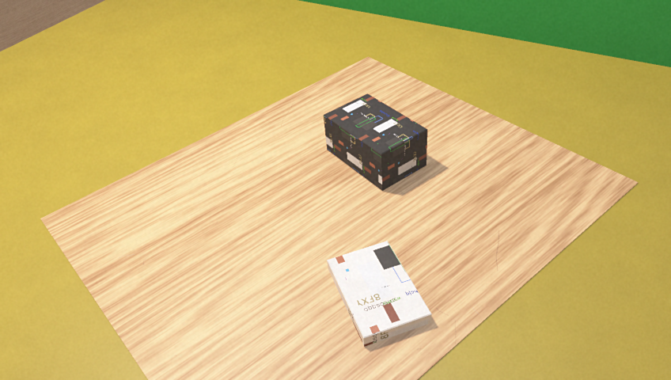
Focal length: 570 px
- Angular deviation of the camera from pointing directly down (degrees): 49 deg
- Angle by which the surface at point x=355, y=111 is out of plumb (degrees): 90 deg
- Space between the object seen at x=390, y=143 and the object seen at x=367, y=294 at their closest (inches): 3.4in
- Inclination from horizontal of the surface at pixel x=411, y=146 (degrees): 90 deg
